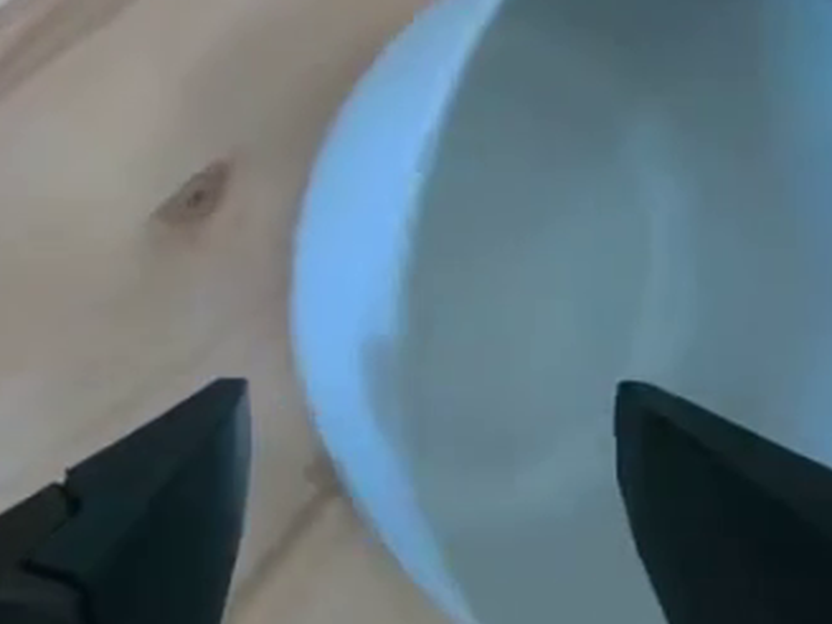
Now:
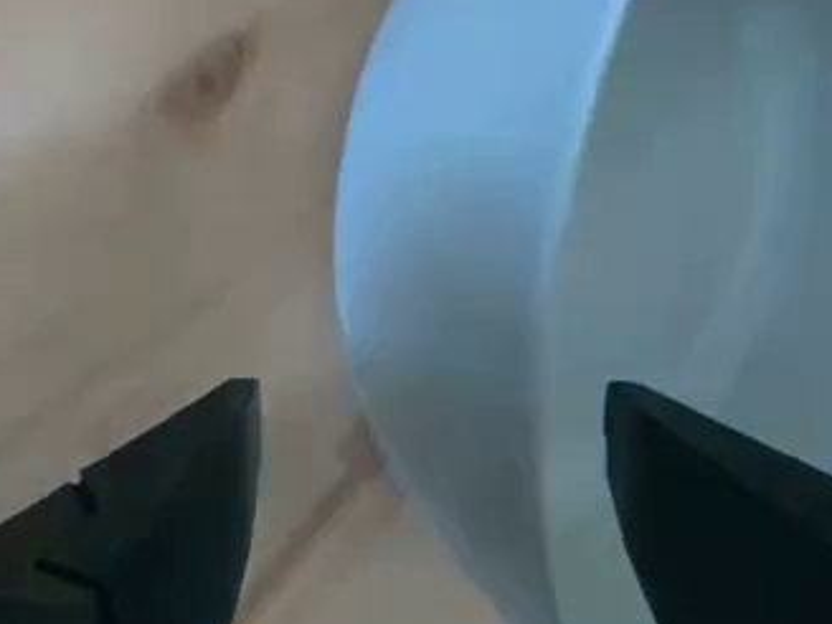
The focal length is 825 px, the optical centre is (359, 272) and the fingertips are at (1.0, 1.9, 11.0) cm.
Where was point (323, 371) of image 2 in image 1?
[292, 410]
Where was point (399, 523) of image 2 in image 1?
[359, 537]
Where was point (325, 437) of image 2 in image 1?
[296, 462]
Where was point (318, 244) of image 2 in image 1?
[279, 313]
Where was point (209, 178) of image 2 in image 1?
[201, 270]
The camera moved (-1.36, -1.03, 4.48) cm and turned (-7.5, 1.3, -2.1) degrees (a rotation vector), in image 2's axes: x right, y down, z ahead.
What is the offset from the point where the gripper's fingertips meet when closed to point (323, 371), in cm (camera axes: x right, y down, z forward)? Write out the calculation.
Match in image 1: (292, 410)
Lens distortion: small
Corrected for the turn = (292, 410) rotated by (7.5, -1.3, 2.1) degrees = (271, 298)
Parallax in y = 298 - 371 = -73 px
Pixels from centre = 298 - 272 = 26 px
Depth = (focal length * move down - pixels from centre * move ahead) / parallax = (825 * (-1.03) - 26 * 4.48) / (-73) = (-849.75 - 116.48) / (-73) = -966.23 / (-73) = 13.2 cm
Right of the camera = (x - centre x) * depth / focal length = (323 - 359) * 13.2 / 825 = -0.6 cm
Down from the camera = (y - centre y) * depth / focal length = (371 - 272) * 13.2 / 825 = 1.6 cm
From the fingertips = (right, down, depth) - fingertips = (-0.6, 1.6, 13.2) - (1.0, 1.9, 11.0) = (-1.6, -0.3, 2.2) cm
Would closing now pinch that exact spot? no
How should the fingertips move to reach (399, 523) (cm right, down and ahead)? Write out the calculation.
Match in image 1: (359, 537)
Lens distortion: small
Corrected for the turn = (359, 537) rotated by (7.5, -1.3, 2.1) degrees = (333, 422)
Parallax in y = 422 - 523 = -101 px
Pixels from centre = 422 - 272 = 150 px
Depth = (focal length * move down - pixels from centre * move ahead) / parallax = (825 * (-1.03) - 150 * 4.48) / (-101) = (-849.75 - 672) / (-101) = -1521.75 / (-101) = 15.1 cm
Right of the camera = (x - centre x) * depth / focal length = (399 - 359) * 15.1 / 825 = 0.7 cm
Down from the camera = (y - centre y) * depth / focal length = (523 - 272) * 15.1 / 825 = 4.6 cm
From the fingertips = (right, down, depth) - fingertips = (0.7, 4.6, 15.1) - (1.0, 1.9, 11.0) = (-0.3, 2.7, 4.1) cm
Would closing now pinch that exact spot? no
